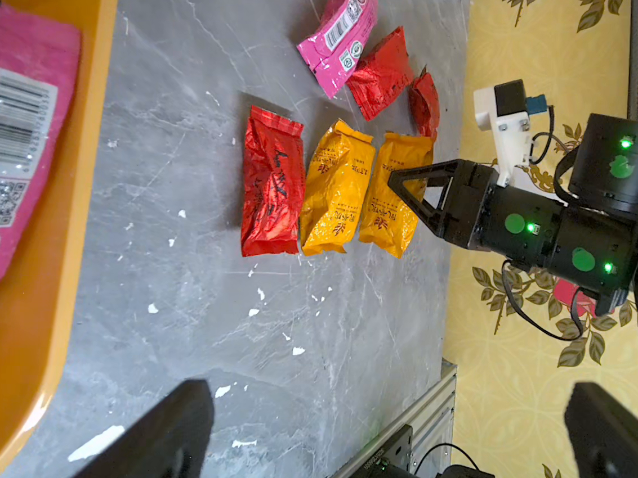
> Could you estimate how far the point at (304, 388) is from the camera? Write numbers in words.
thirty-eight centimetres
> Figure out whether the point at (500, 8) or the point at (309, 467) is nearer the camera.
the point at (309, 467)
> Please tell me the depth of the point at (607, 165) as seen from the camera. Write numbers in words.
twenty-three centimetres
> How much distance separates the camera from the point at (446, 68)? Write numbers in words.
fifty-seven centimetres
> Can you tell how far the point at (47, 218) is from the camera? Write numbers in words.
sixteen centimetres
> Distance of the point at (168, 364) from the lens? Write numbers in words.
twenty-seven centimetres
